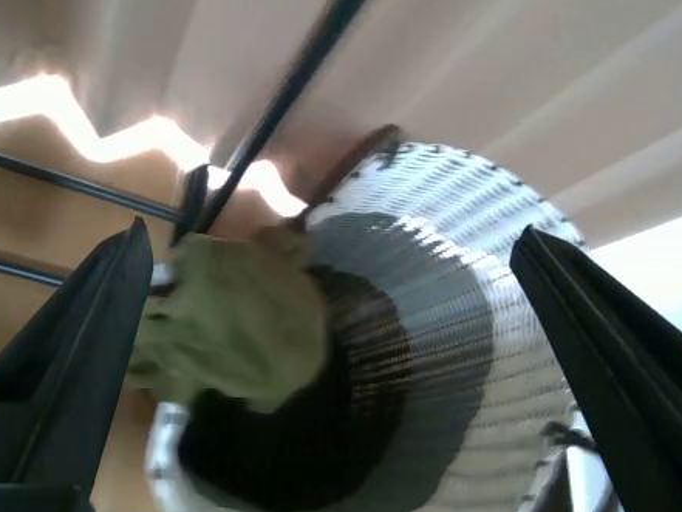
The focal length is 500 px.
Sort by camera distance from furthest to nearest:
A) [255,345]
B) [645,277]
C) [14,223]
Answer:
[645,277] → [14,223] → [255,345]

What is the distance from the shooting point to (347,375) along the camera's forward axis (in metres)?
0.86

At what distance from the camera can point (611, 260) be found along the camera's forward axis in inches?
43.16

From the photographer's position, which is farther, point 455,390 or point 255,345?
point 455,390

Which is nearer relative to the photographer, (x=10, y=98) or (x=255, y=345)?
(x=255, y=345)

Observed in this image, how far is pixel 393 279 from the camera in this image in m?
0.81

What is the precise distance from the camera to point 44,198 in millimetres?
715

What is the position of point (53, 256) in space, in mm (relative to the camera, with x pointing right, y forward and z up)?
(-425, 702, 0)

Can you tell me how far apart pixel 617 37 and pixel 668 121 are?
0.18 meters

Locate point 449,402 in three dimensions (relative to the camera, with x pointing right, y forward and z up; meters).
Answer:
(0.151, 0.720, -0.209)

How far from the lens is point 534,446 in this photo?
1.872ft

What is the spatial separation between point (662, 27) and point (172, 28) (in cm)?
65.1

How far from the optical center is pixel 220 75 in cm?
79.6

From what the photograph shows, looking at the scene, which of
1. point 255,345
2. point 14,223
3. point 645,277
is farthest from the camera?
point 645,277

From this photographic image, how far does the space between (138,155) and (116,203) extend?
0.10 meters

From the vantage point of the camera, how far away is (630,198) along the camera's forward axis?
91.4 centimetres

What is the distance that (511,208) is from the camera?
0.62 metres

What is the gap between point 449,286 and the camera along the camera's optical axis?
758 mm

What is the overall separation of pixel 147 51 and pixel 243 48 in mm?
153

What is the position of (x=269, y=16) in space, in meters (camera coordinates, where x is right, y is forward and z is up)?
(-0.100, 0.687, 0.331)

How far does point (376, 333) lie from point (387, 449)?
0.655 feet

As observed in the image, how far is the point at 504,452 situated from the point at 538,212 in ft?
0.93
